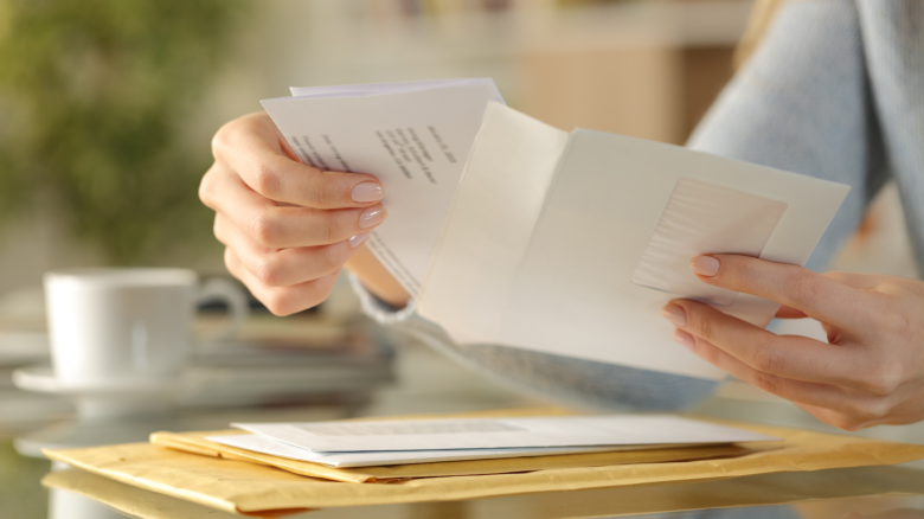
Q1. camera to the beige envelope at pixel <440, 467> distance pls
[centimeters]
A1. around 43.6 cm

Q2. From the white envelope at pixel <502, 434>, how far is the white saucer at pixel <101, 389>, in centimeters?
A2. around 26.4 cm

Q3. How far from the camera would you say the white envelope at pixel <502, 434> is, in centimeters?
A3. around 48.4 cm

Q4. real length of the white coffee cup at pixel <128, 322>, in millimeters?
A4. around 113 mm

